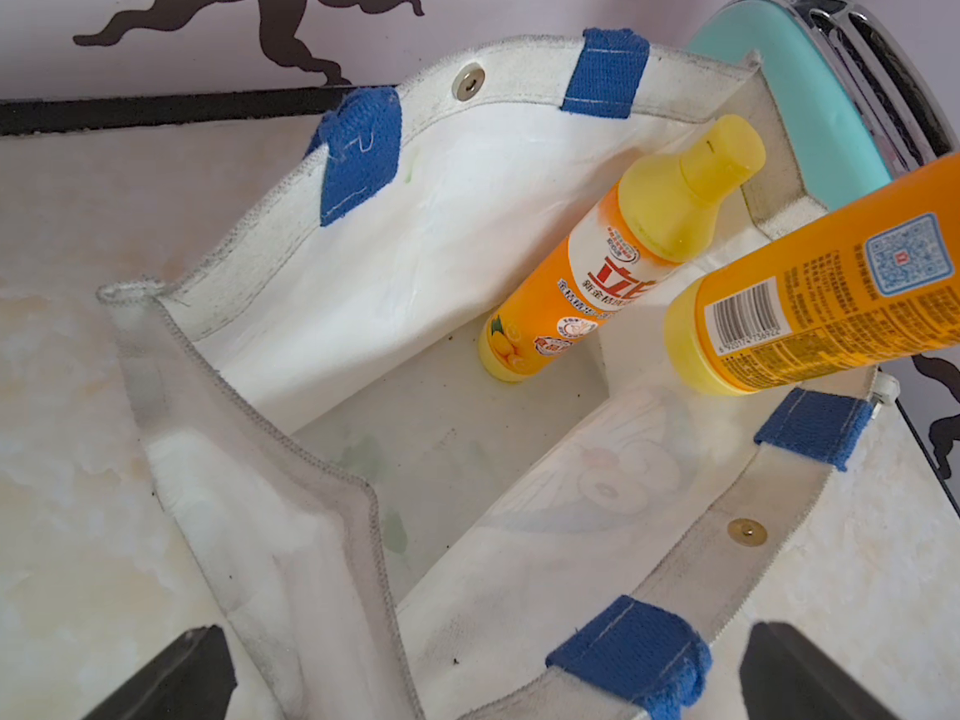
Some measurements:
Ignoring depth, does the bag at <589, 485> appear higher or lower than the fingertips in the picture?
Higher.

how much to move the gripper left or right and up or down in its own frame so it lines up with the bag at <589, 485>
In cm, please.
Right 5.0 centimeters and down 8.0 centimeters.

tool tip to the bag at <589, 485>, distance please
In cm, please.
16.7 centimeters.

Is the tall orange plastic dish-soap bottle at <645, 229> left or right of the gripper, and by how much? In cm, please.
Right 8.1 centimeters.

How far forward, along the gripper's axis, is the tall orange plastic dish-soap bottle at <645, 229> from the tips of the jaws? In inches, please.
8.1 inches.

